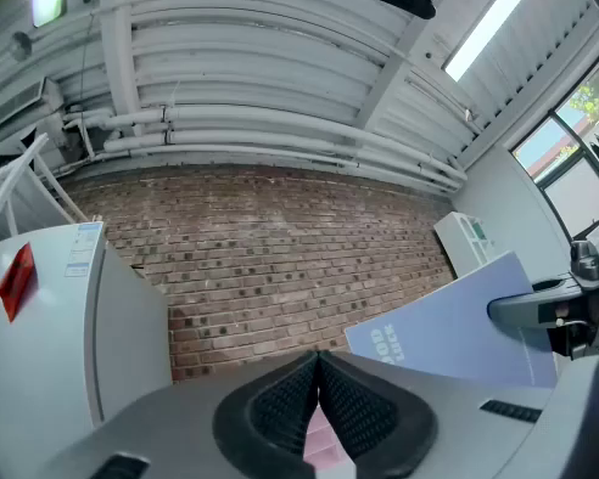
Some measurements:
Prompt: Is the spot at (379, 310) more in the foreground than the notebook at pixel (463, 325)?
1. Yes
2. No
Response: 2

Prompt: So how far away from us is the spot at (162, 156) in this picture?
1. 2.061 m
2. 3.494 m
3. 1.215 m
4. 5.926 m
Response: 3

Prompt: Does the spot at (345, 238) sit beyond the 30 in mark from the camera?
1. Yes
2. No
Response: 1

